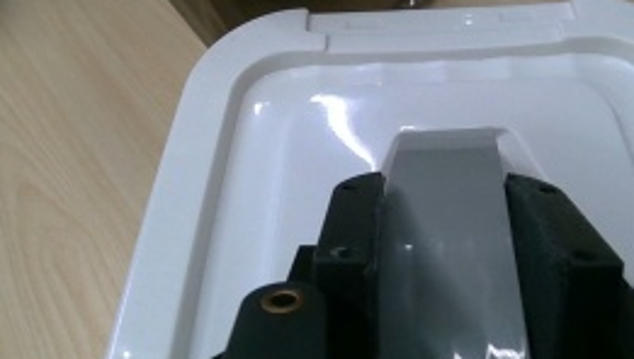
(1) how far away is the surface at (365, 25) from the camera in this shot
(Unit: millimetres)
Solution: It's about 183 millimetres away.
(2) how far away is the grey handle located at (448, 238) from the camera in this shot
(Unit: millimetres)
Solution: It's about 84 millimetres away.
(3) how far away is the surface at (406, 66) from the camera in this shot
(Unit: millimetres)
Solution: It's about 178 millimetres away.
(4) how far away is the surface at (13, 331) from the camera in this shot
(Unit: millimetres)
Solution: It's about 237 millimetres away.
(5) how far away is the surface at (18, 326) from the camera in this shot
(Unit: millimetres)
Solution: It's about 238 millimetres away.
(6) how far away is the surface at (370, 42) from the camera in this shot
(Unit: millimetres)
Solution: It's about 179 millimetres away.
